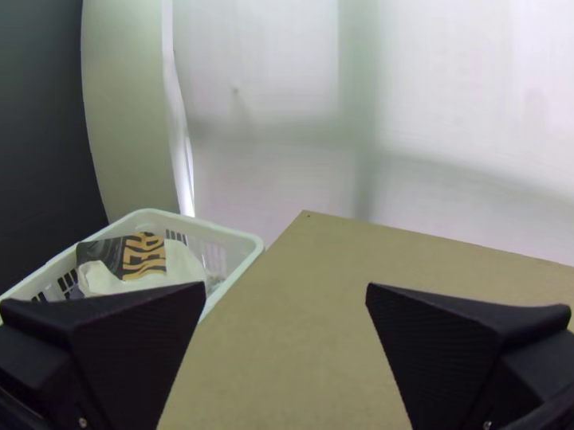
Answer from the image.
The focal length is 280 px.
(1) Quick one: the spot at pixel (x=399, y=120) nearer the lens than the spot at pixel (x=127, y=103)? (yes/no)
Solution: yes
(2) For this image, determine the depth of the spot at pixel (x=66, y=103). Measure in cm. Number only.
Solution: 78.2
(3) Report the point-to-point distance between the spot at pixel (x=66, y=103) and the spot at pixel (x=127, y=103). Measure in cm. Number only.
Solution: 36.2
